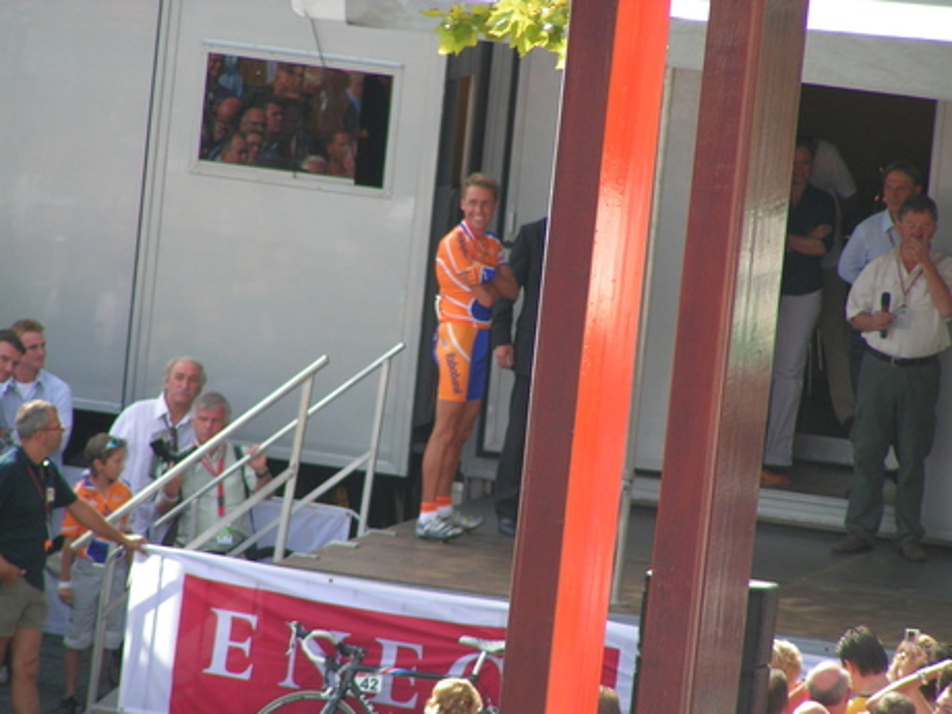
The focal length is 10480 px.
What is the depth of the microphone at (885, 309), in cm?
5120.0
